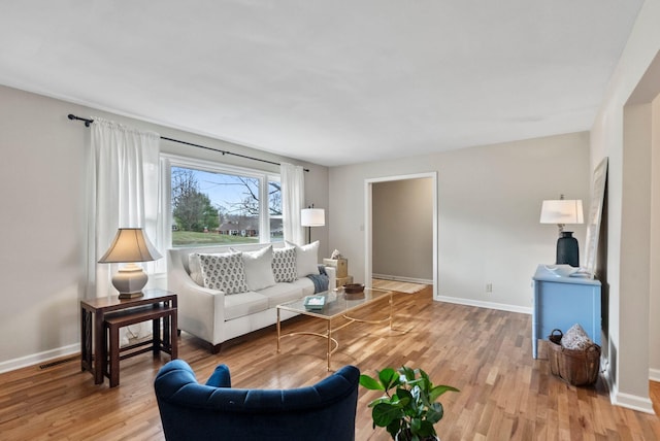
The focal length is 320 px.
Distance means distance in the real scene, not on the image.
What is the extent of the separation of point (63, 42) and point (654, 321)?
4.56 metres

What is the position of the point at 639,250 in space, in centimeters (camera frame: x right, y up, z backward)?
(198, -19, -206)

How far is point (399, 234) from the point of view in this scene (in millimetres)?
6797

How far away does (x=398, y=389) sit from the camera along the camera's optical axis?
1.07 m

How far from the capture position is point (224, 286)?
11.2ft

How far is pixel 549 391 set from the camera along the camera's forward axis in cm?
234

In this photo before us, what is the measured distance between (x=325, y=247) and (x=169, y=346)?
11.5 feet

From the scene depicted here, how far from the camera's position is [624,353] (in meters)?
2.11

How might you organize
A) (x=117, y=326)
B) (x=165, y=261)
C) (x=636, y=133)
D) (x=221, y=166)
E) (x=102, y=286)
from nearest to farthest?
(x=636, y=133) < (x=117, y=326) < (x=102, y=286) < (x=165, y=261) < (x=221, y=166)

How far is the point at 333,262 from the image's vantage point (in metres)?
5.32

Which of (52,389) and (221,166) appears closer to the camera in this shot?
(52,389)

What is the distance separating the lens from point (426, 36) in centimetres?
192

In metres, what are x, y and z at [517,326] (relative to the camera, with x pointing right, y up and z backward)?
(2.20, -1.24, -3.79)

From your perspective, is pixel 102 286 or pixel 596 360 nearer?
pixel 596 360

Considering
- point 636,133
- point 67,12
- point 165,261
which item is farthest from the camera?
point 165,261

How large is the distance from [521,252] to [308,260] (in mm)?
2864

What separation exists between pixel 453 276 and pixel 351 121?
2.89 meters

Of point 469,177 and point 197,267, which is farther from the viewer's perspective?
point 469,177

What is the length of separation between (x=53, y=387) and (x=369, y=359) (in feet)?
8.07

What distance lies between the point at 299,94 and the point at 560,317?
295cm

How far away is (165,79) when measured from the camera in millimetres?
2484

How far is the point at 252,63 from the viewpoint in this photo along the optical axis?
88.0 inches

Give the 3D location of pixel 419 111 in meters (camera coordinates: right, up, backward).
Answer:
(0.89, 1.08, -3.21)
